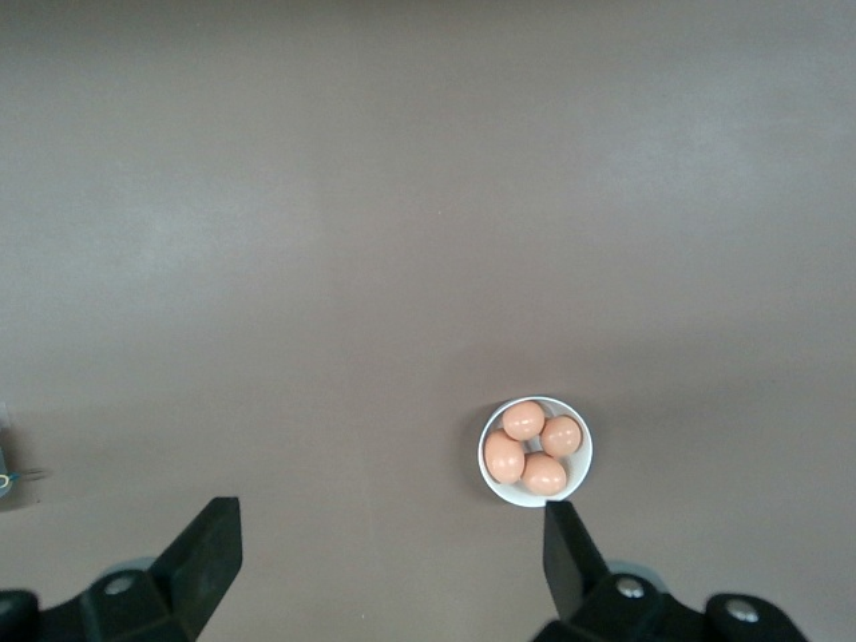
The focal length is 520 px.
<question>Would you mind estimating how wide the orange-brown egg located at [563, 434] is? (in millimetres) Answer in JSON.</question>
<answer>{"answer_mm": 43}</answer>
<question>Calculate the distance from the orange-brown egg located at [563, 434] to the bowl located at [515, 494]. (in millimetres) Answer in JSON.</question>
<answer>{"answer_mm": 81}</answer>
